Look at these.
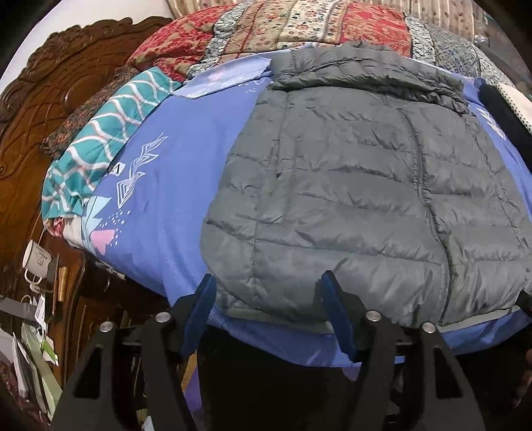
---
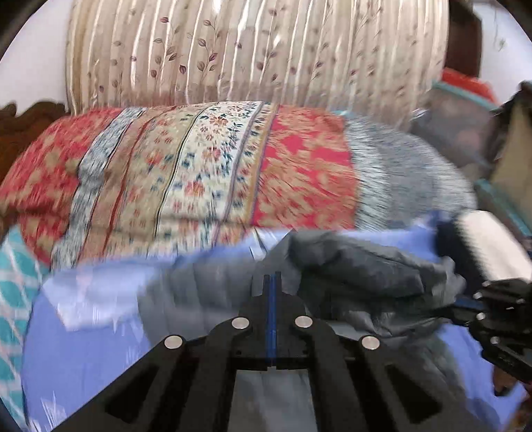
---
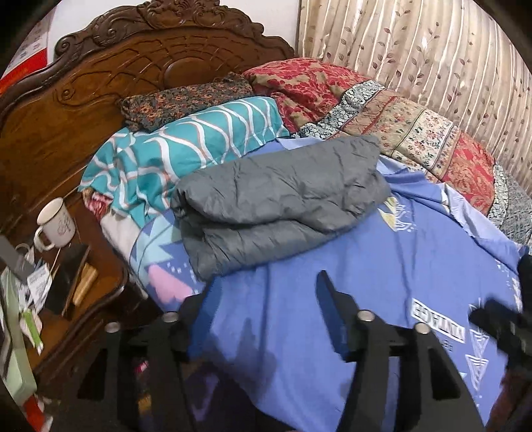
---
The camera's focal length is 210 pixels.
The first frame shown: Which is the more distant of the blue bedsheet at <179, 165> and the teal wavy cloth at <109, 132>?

The teal wavy cloth.

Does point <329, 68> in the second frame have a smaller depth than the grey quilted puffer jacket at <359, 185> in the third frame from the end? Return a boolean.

False

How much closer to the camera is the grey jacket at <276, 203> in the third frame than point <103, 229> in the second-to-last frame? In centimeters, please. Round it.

9 centimetres.

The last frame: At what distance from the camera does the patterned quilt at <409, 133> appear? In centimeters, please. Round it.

Approximately 52 centimetres.

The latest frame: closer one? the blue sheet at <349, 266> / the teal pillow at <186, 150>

The blue sheet.

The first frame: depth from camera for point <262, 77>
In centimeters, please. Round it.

Approximately 45 centimetres.

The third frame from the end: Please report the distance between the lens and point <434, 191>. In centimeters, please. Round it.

Approximately 17 centimetres.

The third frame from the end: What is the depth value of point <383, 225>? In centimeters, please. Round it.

Approximately 16 centimetres.

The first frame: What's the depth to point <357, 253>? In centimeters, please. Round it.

Approximately 15 centimetres.

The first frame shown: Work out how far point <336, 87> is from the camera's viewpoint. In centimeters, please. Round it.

Approximately 29 centimetres.

